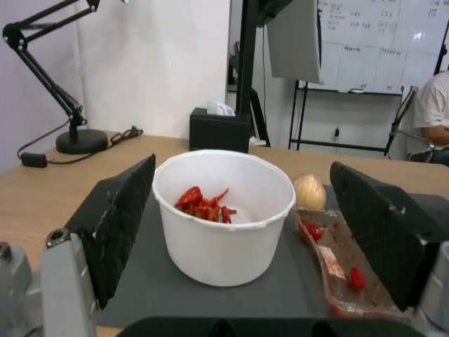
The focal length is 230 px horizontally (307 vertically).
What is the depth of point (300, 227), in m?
0.402
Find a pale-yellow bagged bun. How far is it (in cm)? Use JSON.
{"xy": [311, 192], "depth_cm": 48.4}
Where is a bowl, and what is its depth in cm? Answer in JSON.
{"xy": [220, 254], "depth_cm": 28.7}
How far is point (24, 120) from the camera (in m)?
0.813
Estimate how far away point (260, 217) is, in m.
0.427
